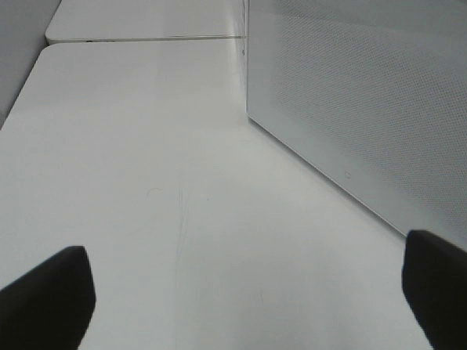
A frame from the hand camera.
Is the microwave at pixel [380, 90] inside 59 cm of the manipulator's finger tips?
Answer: yes
